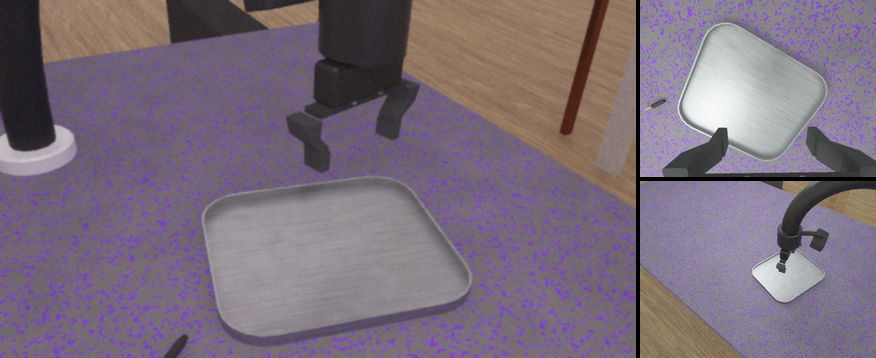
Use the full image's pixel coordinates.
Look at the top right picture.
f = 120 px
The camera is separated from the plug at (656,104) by 22 centimetres.
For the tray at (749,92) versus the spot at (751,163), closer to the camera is the tray at (749,92).
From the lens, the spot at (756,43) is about 19 centimetres away.
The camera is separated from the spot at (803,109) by 22 centimetres.
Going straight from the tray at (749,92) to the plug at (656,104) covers 18 centimetres.
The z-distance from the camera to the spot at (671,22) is 19 centimetres.
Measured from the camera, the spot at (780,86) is 21 centimetres away.
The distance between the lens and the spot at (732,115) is 23 centimetres.
